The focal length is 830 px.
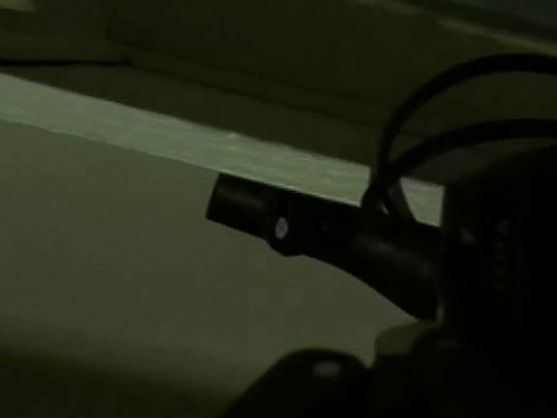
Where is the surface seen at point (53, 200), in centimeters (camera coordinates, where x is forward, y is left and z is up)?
(66.7, 16.7, 0.7)

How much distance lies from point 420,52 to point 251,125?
241mm

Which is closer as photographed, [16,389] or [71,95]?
[71,95]

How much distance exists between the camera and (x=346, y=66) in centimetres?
59.8

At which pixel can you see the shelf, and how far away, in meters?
[175,133], 0.354 meters

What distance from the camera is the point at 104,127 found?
35.7 cm

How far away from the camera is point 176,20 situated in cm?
61.2

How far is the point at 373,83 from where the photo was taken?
1.959 feet

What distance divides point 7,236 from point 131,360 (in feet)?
0.44

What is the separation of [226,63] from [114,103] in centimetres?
26.6

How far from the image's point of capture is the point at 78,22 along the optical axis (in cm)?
52.8

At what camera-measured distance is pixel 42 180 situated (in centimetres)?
66.5

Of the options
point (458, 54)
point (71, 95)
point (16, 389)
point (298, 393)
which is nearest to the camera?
point (298, 393)

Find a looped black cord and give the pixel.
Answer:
(519,66)

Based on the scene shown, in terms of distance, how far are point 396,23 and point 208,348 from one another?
0.29 meters

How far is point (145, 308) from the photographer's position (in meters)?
0.68

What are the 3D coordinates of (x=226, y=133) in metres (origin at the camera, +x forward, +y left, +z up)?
(0.352, 0.020, 0.031)

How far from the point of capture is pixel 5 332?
0.70 metres

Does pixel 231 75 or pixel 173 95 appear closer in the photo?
pixel 173 95
